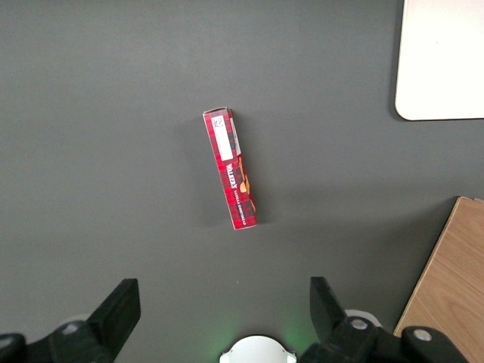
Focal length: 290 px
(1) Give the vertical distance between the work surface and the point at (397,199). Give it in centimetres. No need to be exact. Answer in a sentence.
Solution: It's 0 cm up.
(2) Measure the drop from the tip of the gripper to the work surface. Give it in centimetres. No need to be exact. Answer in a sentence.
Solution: I'd estimate 45 cm.
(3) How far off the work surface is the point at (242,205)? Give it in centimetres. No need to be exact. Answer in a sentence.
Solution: Its height is 10 cm.
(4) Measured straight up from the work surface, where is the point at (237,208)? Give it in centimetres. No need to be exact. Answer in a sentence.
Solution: Its height is 10 cm.
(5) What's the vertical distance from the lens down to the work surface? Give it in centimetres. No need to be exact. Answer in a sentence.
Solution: The camera is at 59 cm.
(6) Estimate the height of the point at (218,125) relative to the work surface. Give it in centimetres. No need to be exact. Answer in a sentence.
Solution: It's 10 cm up.
